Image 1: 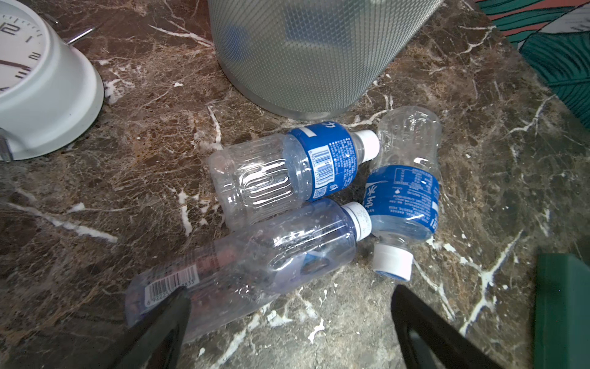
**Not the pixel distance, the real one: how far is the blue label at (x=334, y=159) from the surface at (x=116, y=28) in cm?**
About 28.3 centimeters

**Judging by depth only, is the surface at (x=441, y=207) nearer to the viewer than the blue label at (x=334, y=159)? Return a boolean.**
False

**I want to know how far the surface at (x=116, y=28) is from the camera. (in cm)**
About 23.5 centimeters

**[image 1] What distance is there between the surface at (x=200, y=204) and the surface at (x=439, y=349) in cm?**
About 18.5 centimeters

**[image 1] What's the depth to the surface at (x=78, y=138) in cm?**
About 18.9 centimeters

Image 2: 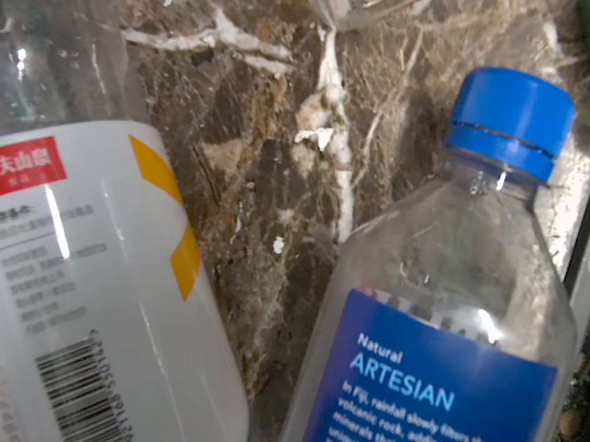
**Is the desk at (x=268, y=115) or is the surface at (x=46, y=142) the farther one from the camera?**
The desk at (x=268, y=115)

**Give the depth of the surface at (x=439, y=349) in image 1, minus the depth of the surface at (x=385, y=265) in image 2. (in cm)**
-3.9 centimeters

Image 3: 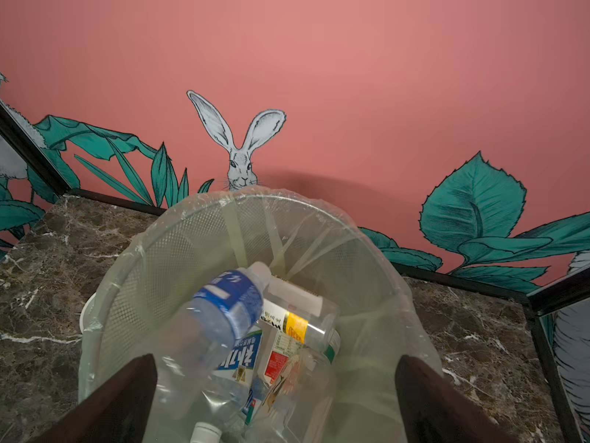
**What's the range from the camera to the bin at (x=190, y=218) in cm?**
About 25.7 centimeters

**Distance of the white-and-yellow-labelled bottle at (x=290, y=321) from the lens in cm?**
About 30.0 centimeters

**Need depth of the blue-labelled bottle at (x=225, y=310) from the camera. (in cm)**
About 24.3 centimeters

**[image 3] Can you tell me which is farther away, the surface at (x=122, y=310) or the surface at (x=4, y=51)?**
The surface at (x=4, y=51)

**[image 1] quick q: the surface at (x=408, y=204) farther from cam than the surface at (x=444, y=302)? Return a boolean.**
False

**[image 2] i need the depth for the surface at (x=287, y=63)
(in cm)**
About 16.7 centimeters

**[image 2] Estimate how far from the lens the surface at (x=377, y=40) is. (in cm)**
About 15.8 centimeters

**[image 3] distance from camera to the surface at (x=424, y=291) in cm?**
About 54.4 centimeters

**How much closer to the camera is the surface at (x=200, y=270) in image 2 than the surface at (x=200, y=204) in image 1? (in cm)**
4.3 centimeters

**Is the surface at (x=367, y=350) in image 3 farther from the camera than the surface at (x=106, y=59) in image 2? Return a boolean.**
True

